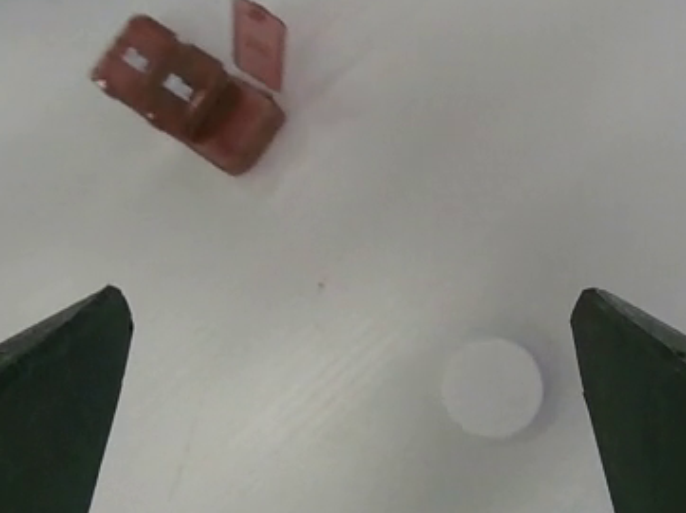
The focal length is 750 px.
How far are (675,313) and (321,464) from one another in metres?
0.154

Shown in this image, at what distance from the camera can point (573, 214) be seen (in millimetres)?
303

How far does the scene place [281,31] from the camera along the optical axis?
0.288 m

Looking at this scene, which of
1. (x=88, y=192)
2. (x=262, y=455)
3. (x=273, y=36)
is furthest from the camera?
(x=88, y=192)

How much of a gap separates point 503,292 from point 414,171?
65 millimetres

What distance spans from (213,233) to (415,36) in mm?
128

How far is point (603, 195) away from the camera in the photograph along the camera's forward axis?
0.989 feet

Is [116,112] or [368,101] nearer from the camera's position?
[368,101]

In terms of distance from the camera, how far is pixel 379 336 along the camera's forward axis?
0.313m

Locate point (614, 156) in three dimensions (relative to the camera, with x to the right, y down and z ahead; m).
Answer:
(0.114, -0.042, 0.303)

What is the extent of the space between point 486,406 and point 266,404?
0.300 ft

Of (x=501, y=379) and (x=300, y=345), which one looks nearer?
(x=501, y=379)

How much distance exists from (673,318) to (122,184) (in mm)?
249

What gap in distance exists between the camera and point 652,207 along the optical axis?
0.297 meters

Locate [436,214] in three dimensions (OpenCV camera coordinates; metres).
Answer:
(0.040, -0.018, 0.316)

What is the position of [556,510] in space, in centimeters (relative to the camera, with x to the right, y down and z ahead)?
(8.2, 9.7, 28.7)

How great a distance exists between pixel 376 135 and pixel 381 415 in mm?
120

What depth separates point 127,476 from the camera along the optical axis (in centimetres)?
32.6

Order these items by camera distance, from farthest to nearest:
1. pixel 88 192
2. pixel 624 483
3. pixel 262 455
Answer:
1. pixel 88 192
2. pixel 262 455
3. pixel 624 483

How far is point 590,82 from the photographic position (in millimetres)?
310

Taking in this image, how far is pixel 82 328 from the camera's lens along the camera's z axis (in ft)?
0.414

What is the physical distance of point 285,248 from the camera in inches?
12.92
